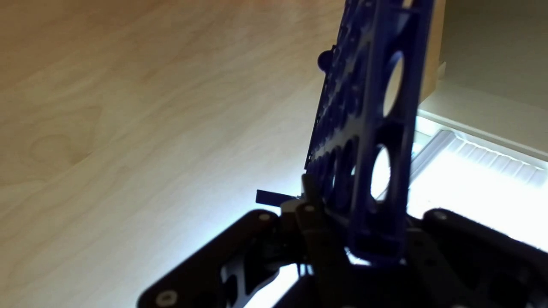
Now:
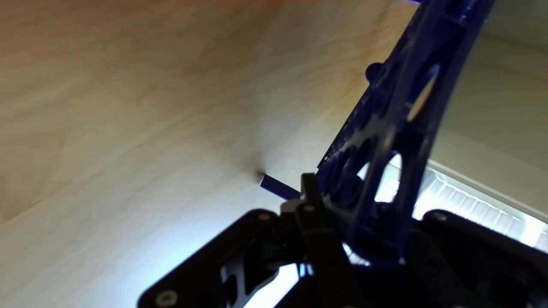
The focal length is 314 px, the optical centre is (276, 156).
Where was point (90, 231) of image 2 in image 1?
[127, 175]
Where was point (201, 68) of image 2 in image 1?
[187, 55]
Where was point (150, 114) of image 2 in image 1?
[155, 91]
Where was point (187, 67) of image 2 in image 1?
[176, 55]
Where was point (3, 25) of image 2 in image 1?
[55, 43]
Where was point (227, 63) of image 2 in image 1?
[207, 48]
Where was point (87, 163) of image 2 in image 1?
[117, 126]
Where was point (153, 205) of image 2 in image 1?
[170, 159]
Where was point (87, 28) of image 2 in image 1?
[102, 37]
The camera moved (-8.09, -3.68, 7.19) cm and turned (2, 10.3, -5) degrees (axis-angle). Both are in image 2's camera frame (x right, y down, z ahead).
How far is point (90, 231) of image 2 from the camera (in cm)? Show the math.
Same point in image 1: (127, 175)
Lens distortion: small
With the camera's turn undone = (127, 175) rotated by (-2, -10.3, 5) degrees = (48, 172)
Parallax in y = 172 - 231 = -59 px
Pixels from centre = 172 - 156 = 16 px
Depth = (focal length × move down - pixels from centre × move ahead) / parallax = (314 × (-3.68) - 16 × 7.19) / (-59) = (-1155.52 - 115.04) / (-59) = -1270.56 / (-59) = 21.5 cm
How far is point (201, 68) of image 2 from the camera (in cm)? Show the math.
Same point in image 1: (187, 55)
Lens distortion: small
With the camera's turn undone = (187, 55) rotated by (-2, -10.3, 5) degrees = (133, 50)
Parallax in x = 133 - 201 = -68 px
Pixels from centre = 133 - 276 = -143 px
Depth = (focal length × move right - pixels from centre × move ahead) / parallax = (314 × (-8.09) - (-143) × 7.19) / (-68) = (-2540.26 - (-1028.17)) / (-68) = -1512.09 / (-68) = 22.2 cm
